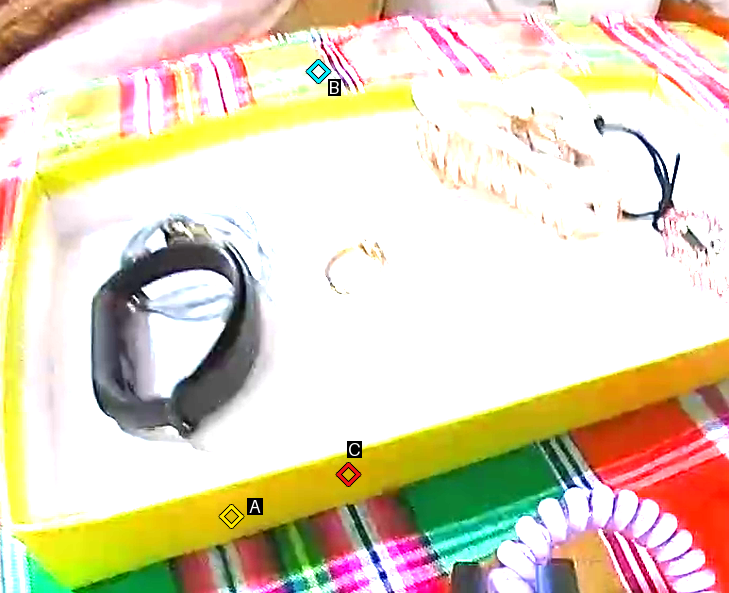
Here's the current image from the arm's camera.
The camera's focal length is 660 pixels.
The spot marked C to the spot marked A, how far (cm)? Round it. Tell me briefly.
Looks like 3 cm.
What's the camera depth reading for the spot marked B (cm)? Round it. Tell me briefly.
About 33 cm.
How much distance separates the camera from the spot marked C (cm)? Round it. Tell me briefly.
15 cm from the camera.
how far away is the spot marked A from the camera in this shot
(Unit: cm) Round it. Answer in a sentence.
It's 15 cm away.
